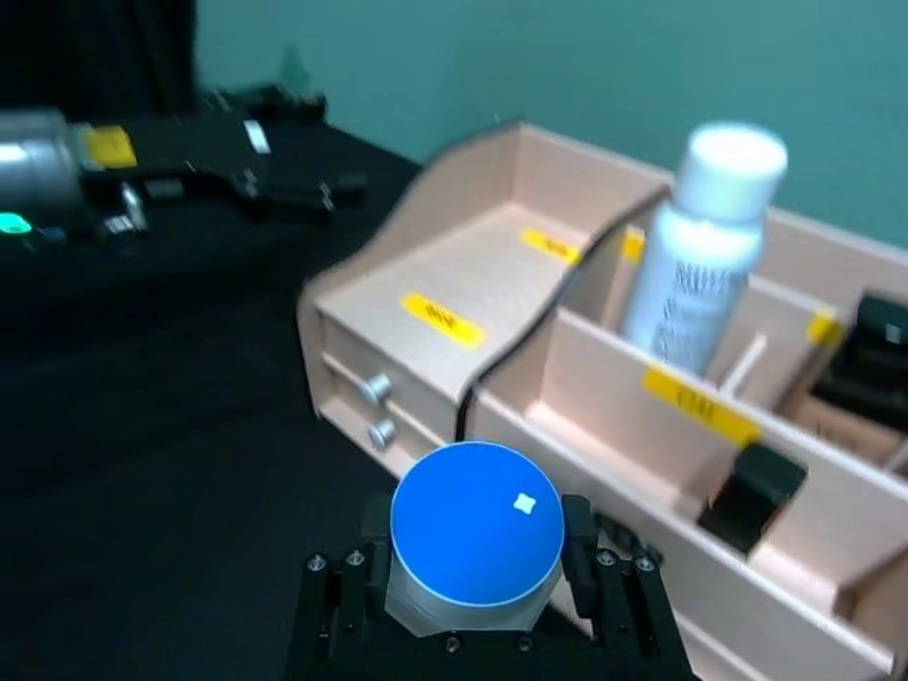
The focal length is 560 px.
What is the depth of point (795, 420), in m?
0.231
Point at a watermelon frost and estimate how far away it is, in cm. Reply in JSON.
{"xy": [478, 529], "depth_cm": 14.7}
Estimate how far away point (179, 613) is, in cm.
25.1
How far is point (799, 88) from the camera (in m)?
0.375
